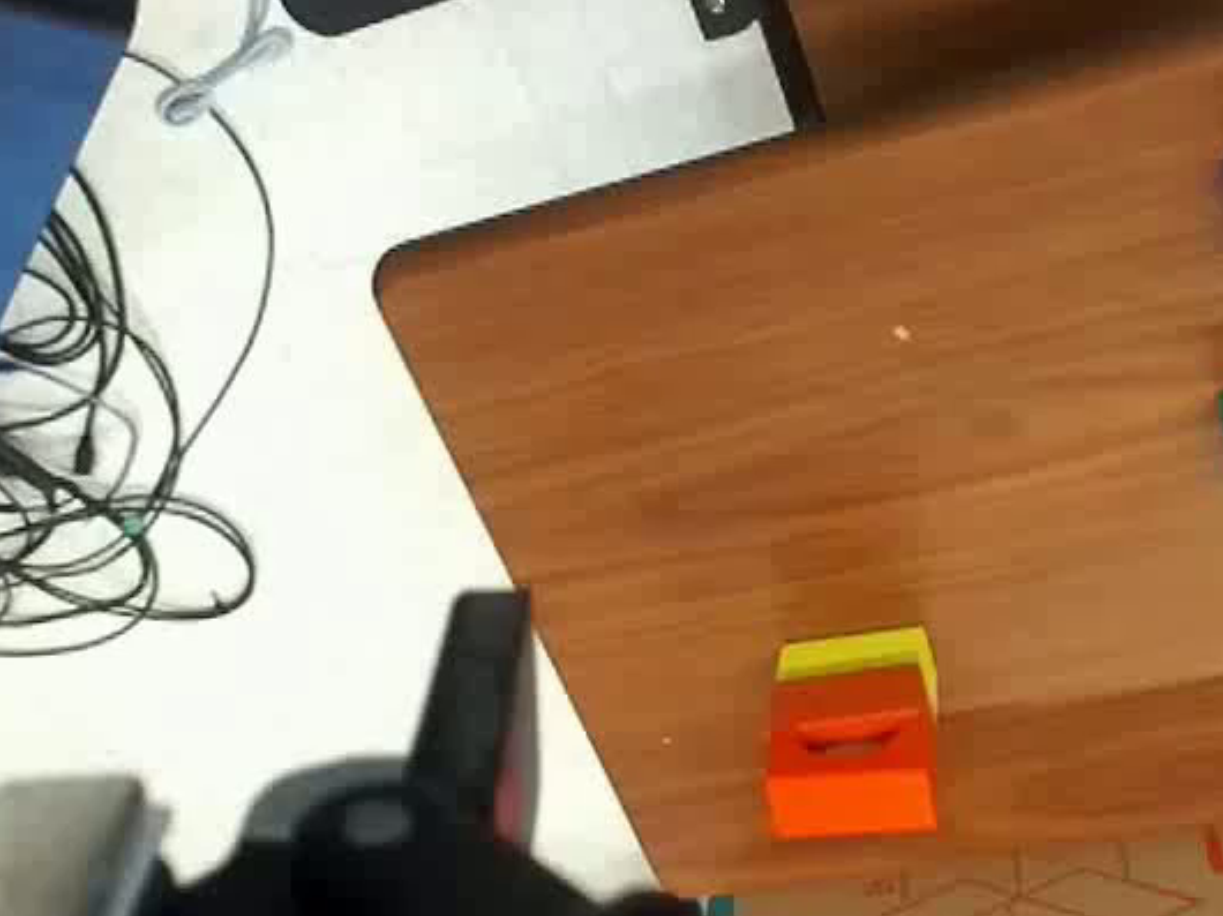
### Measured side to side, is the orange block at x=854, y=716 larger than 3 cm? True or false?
true

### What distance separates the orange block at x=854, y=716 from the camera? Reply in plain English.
Seen from the camera, the orange block at x=854, y=716 lies at a depth of 67.9 cm.

